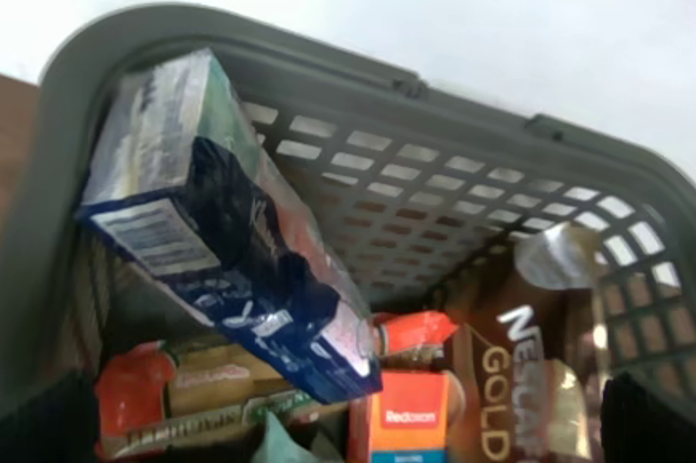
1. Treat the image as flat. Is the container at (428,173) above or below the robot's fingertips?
above
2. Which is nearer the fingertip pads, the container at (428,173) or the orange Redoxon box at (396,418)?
container
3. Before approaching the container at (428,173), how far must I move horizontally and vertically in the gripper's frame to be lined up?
5.5 cm to the right, 6.0 cm down
